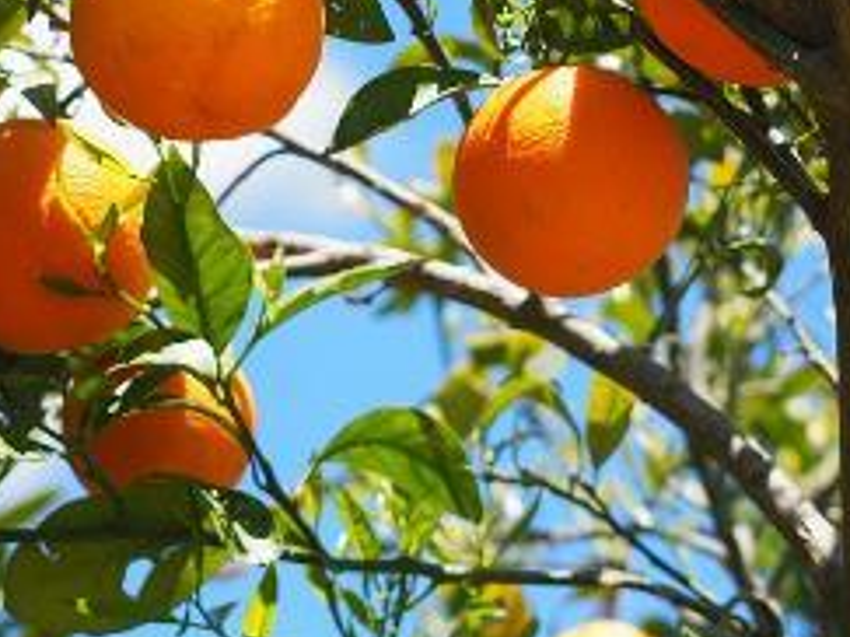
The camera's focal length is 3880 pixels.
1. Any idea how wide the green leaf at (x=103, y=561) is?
0.04 metres
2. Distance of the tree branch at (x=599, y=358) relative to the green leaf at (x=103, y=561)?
0.25 metres
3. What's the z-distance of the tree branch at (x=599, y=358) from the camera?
1.42 metres
